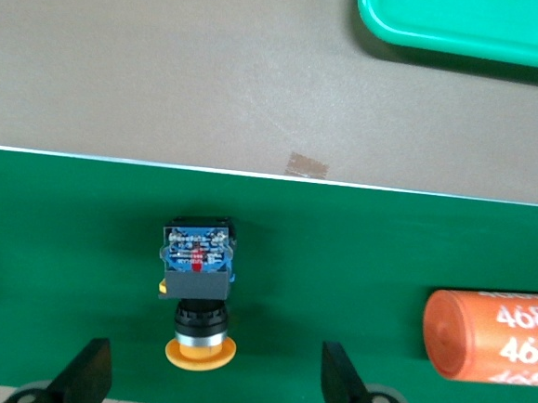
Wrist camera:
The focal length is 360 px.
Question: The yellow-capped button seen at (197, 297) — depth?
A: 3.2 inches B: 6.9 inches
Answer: B

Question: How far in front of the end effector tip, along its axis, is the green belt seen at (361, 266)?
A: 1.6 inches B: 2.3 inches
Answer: A

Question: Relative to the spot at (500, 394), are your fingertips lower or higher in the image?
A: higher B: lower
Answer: A

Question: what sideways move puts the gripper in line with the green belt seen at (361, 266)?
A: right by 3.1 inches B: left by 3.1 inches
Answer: A

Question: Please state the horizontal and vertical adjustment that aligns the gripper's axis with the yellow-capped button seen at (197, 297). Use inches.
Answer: left by 0.4 inches, up by 0.8 inches

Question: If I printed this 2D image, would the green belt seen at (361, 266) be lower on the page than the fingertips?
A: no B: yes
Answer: A

